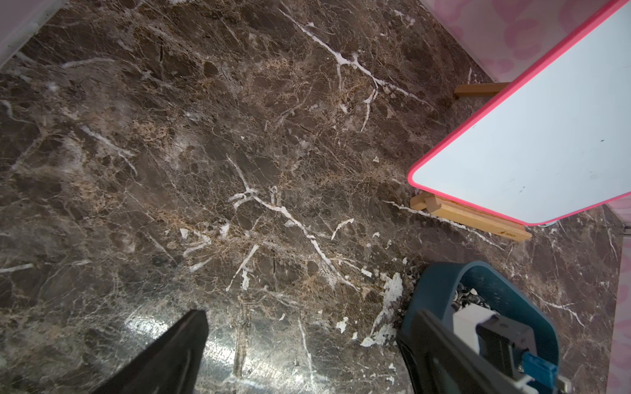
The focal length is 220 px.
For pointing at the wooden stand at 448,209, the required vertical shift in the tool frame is down.
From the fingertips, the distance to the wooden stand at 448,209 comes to 25.7 cm.
